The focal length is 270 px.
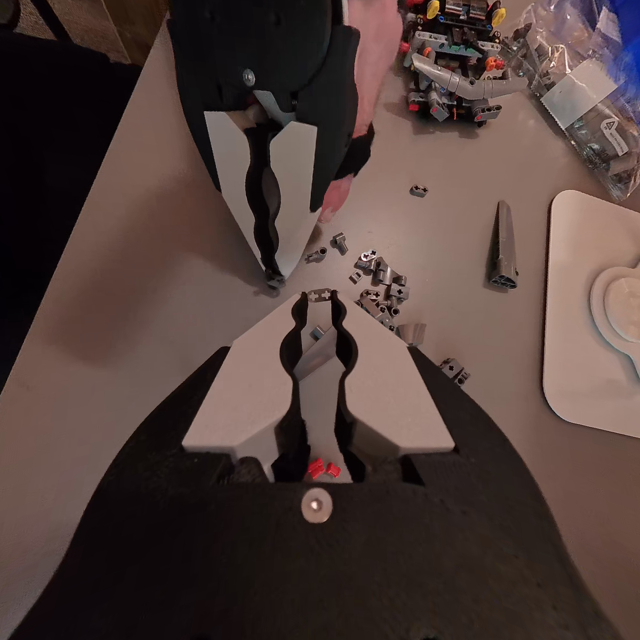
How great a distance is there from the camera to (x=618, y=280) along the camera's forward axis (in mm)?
250

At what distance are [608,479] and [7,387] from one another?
1.486 feet

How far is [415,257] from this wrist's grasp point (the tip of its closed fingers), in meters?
0.121

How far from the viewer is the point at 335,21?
0.348 ft

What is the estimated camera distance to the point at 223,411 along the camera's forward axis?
71mm

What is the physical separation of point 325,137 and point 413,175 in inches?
6.10

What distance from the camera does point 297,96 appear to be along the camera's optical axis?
0.123m

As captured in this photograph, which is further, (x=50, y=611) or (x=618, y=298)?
(x=618, y=298)

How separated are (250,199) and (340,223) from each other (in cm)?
8.9

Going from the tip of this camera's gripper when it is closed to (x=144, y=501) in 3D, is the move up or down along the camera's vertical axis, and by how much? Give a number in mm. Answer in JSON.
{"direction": "down", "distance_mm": 51}

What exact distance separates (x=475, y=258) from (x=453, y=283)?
0.116ft

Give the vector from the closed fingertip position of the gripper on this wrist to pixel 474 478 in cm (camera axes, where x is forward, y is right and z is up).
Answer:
(-9.5, 3.3, -4.9)

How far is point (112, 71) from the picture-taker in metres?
0.391

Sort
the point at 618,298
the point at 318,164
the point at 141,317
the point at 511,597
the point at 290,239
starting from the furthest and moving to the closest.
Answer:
the point at 618,298 → the point at 141,317 → the point at 290,239 → the point at 318,164 → the point at 511,597

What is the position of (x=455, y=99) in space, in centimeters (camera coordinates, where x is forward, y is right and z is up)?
(25.3, 12.8, 20.8)

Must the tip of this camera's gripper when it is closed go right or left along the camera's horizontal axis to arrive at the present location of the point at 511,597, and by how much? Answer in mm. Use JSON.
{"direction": "right", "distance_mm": 28}

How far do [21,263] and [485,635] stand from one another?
41.2cm

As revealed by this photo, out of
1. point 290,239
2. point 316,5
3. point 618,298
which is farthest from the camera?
point 618,298

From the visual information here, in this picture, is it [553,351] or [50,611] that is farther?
[553,351]

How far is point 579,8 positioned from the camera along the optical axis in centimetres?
30.1

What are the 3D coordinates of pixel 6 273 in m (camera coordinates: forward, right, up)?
(0.271, -0.317, 0.047)

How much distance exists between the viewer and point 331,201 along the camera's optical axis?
0.563 feet

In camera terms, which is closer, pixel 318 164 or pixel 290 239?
pixel 318 164

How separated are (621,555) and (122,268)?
1.470 ft

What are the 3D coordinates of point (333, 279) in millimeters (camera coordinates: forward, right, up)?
(216, 11, 33)

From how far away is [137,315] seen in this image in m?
0.186

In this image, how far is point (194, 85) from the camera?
0.431 feet
